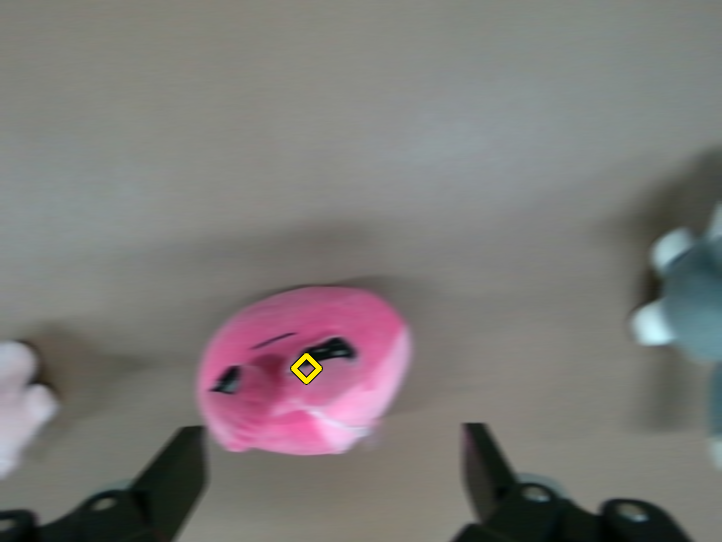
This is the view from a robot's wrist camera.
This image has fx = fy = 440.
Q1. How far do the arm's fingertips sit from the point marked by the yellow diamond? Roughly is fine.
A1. It measures 117 millimetres.

